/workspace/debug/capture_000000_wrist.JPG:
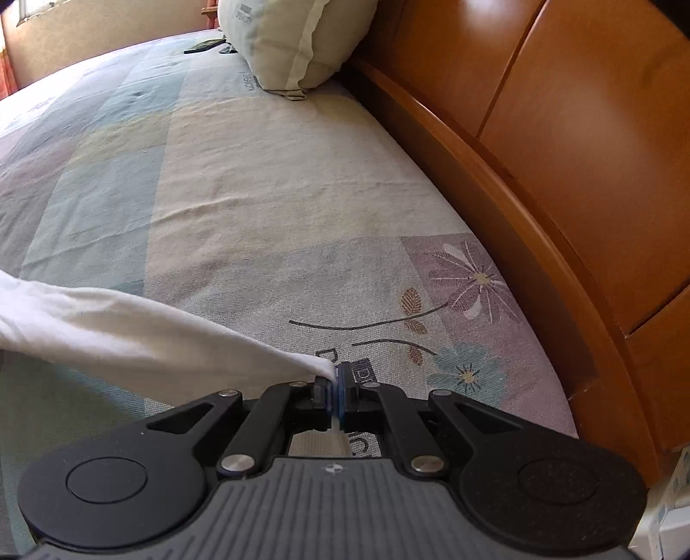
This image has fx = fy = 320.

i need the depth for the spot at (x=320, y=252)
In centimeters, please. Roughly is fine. 27 cm.
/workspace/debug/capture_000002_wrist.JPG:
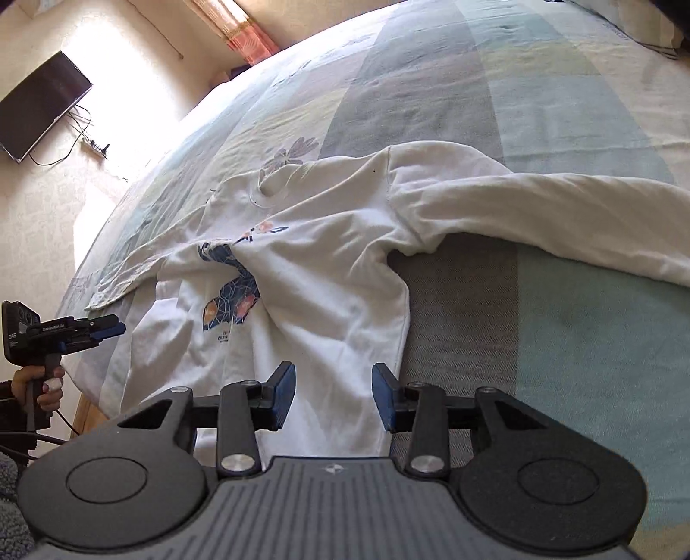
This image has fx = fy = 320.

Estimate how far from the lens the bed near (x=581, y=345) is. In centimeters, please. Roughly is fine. 15 cm.
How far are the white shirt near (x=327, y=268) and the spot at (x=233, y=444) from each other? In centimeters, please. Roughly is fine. 21 cm.
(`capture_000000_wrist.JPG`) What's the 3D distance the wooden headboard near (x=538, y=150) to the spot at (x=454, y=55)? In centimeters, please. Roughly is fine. 18 cm.
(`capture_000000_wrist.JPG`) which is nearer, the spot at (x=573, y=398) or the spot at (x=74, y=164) The spot at (x=573, y=398).
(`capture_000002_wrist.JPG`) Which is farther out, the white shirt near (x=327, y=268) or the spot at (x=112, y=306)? The spot at (x=112, y=306).
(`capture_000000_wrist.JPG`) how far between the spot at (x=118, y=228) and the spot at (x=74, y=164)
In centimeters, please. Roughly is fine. 21 cm.
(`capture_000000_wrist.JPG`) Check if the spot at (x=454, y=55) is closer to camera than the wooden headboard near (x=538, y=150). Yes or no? No.
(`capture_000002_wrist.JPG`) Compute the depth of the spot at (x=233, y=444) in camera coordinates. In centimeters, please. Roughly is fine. 6 cm.
